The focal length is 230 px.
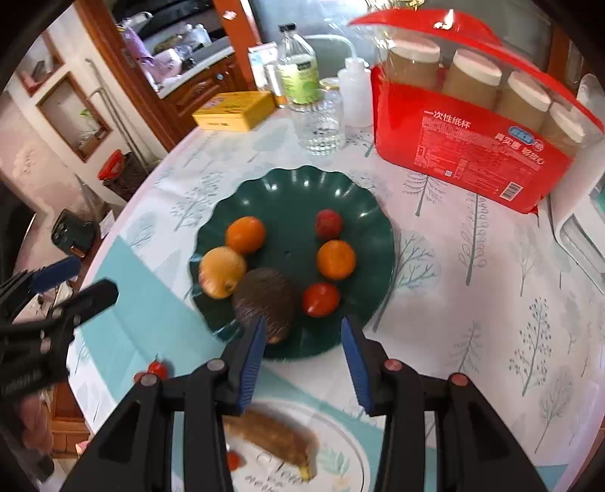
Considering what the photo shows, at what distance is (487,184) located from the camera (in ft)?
0.756

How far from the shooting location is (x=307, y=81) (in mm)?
338

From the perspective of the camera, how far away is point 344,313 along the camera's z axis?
220mm

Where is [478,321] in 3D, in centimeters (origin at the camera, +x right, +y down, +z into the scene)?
(19.7, 6.9, 19.8)

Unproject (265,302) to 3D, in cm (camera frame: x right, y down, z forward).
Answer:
(-3.3, 3.6, 19.5)

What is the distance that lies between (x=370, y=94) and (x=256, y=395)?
1.488ft

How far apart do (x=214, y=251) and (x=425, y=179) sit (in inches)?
11.75

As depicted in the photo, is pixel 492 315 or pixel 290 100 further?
pixel 290 100

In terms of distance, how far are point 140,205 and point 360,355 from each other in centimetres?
50.6

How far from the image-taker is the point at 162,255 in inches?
12.54

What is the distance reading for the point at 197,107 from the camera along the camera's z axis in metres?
1.062

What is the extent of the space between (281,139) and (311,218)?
19.9 cm

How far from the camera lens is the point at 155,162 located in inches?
47.63

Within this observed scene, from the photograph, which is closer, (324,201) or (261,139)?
(324,201)

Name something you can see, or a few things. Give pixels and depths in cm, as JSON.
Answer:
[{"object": "white plate", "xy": [340, 454], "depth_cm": 17.2}]

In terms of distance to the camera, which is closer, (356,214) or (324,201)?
(356,214)

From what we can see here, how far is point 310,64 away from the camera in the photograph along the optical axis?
1.012ft

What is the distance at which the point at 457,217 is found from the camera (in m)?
0.254
